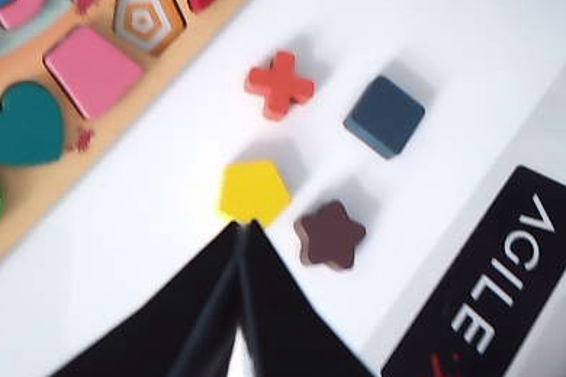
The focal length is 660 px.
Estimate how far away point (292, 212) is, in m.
0.30
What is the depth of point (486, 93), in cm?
35.0
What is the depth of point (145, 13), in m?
0.29
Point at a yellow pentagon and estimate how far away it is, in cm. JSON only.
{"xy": [254, 195], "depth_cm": 29.3}
